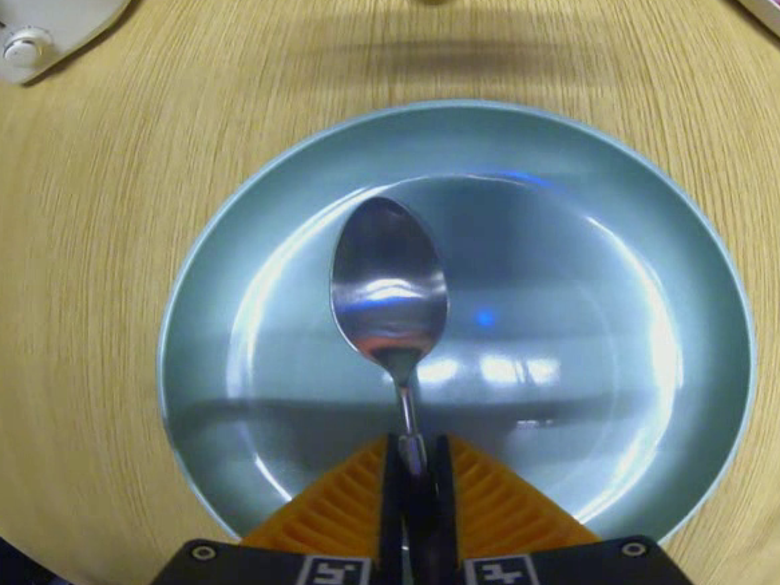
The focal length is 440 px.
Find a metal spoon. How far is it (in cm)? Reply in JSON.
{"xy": [388, 276], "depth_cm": 14.6}
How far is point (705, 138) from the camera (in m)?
0.16
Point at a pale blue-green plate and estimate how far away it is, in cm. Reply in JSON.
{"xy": [590, 363], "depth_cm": 14.8}
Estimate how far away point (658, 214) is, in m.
0.14
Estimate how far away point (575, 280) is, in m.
0.15
